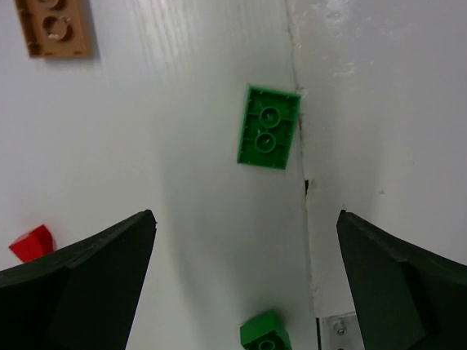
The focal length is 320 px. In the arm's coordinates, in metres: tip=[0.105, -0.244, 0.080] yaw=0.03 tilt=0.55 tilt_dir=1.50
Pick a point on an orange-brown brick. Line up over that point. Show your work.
Orange-brown brick: pixel (54, 20)
Where the gripper would land: (241, 170)
Offset right in the picture ≈ -0.102 m
Offset up in the picture ≈ 0.093 m
Picture right, in the arm's axes = (cos(yaw), sin(yaw)) = (cos(0.03), sin(0.03)) = (1.000, 0.030)
Picture up, in the arm's axes = (-sin(yaw), cos(yaw)) = (-0.030, 1.000)
Move = offset right × picture right + offset up × picture up = -0.102 × (1.000, 0.030) + 0.093 × (-0.030, 1.000) = (-0.105, 0.090) m
Target = tip + move = (0.105, -0.244) + (-0.105, 0.090) = (0.000, -0.154) m
Length of the move = √((-0.105)² + 0.090²) = 0.138 m
Already lined up (within 0.02 m)? 0.138 ≥ 0.02, so no
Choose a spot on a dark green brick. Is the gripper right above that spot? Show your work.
Dark green brick: pixel (269, 138)
Where the gripper would land: (241, 170)
Offset right in the picture ≈ 0.017 m
Offset up in the picture ≈ 0.026 m
Picture right, in the arm's axes = (cos(yaw), sin(yaw)) = (cos(0.03), sin(0.03)) = (1.000, 0.030)
Picture up, in the arm's axes = (-sin(yaw), cos(yaw)) = (-0.030, 1.000)
Move = offset right × picture right + offset up × picture up = 0.017 × (1.000, 0.030) + 0.026 × (-0.030, 1.000) = (0.016, 0.027) m
Target = tip + move = (0.105, -0.244) + (0.016, 0.027) = (0.121, -0.217) m
Length of the move = √(0.016² + 0.027²) = 0.031 m
Lined up (within 0.02 m)? 0.031 ≥ 0.02, so no
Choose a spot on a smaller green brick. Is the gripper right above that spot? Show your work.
Smaller green brick: pixel (265, 338)
Where the gripper would land: (241, 170)
Offset right in the picture ≈ 0.016 m
Offset up in the picture ≈ -0.138 m
Picture right, in the arm's axes = (cos(yaw), sin(yaw)) = (cos(0.03), sin(0.03)) = (1.000, 0.030)
Picture up, in the arm's axes = (-sin(yaw), cos(yaw)) = (-0.030, 1.000)
Move = offset right × picture right + offset up × picture up = 0.016 × (1.000, 0.030) + (-0.138) × (-0.030, 1.000) = (0.020, -0.138) m
Target = tip + move = (0.105, -0.244) + (0.020, -0.138) = (0.125, -0.382) m
Length of the move = √(0.020² + (-0.138)²) = 0.139 m
Lined up (within 0.02 m)? 0.139 ≥ 0.02, so no
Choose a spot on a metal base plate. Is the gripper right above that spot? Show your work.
Metal base plate: pixel (346, 343)
Where the gripper would land: (241, 170)
Offset right in the picture ≈ 0.084 m
Offset up in the picture ≈ -0.152 m
Picture right, in the arm's axes = (cos(yaw), sin(yaw)) = (cos(0.03), sin(0.03)) = (1.000, 0.030)
Picture up, in the arm's axes = (-sin(yaw), cos(yaw)) = (-0.030, 1.000)
Move = offset right × picture right + offset up × picture up = 0.084 × (1.000, 0.030) + (-0.152) × (-0.030, 1.000) = (0.089, -0.149) m
Target = tip + move = (0.105, -0.244) + (0.089, -0.149) = (0.194, -0.393) m
Length of the move = √(0.089² + (-0.149)²) = 0.174 m
Lined up (within 0.02 m)? 0.174 ≥ 0.02, so no
